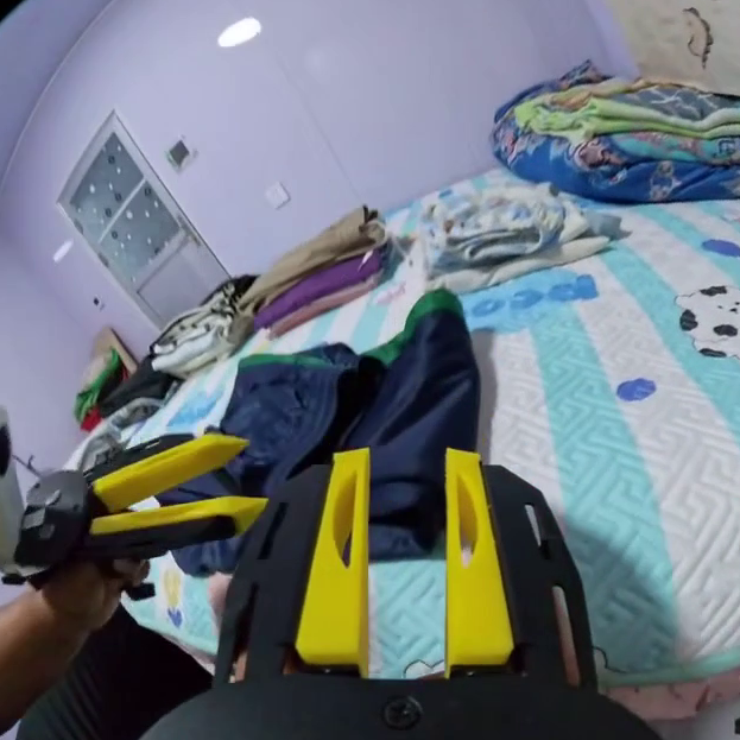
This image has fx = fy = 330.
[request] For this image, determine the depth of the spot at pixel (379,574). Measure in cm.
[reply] Seen from the camera, the spot at pixel (379,574) lies at a depth of 21.8 cm.
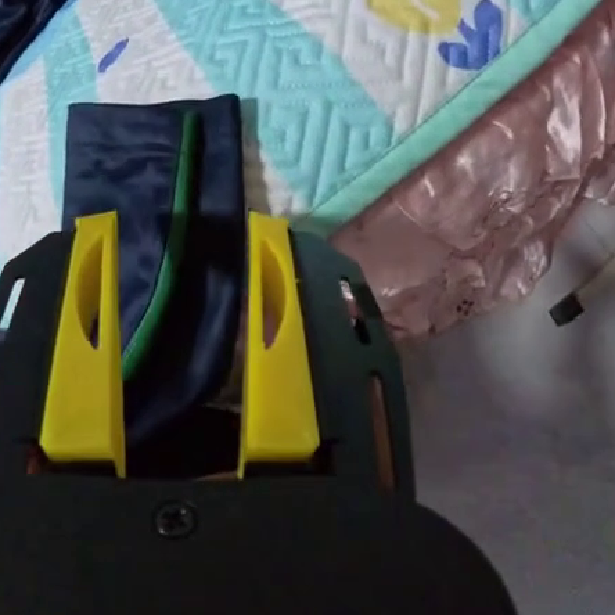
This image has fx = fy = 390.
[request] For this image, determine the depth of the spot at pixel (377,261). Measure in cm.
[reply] Seen from the camera, the spot at pixel (377,261) lies at a depth of 25.7 cm.
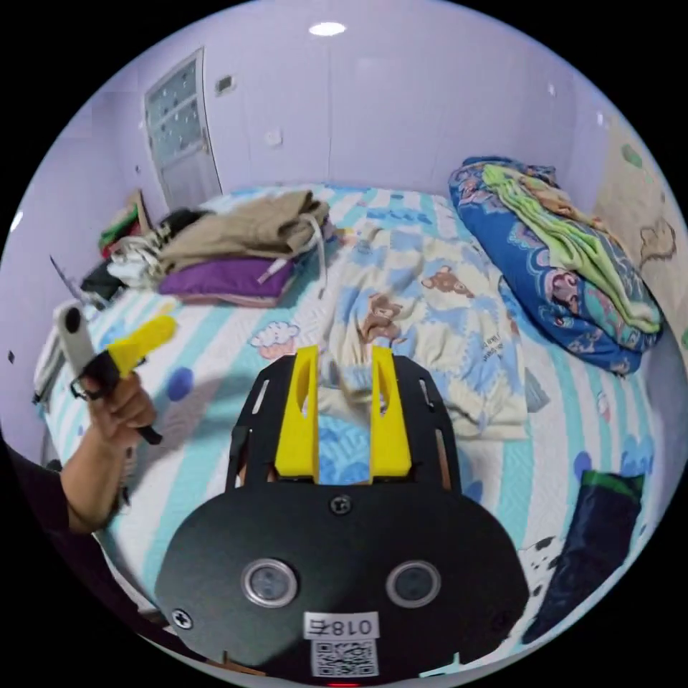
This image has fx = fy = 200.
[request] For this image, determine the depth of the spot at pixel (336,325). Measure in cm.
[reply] Seen from the camera, the spot at pixel (336,325) lies at a depth of 23.0 cm.
